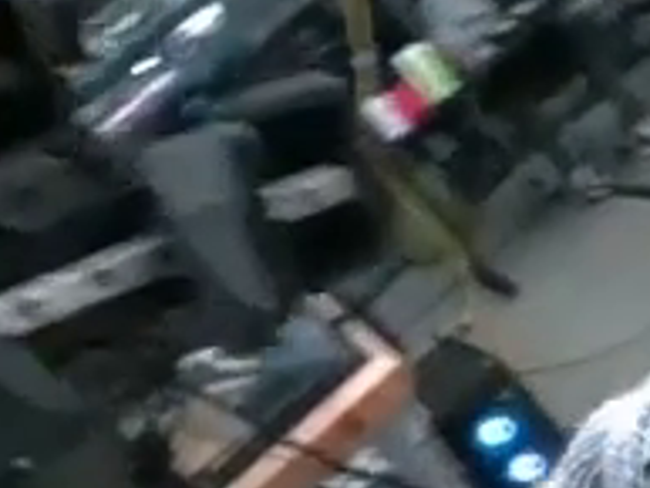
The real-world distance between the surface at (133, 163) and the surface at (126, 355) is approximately 5 cm.
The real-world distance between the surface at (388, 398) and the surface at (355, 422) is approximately 7 cm.
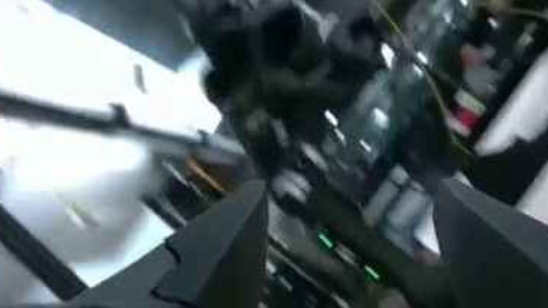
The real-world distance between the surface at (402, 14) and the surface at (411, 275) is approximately 428 cm.
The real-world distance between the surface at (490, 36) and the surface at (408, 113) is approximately 106 cm.
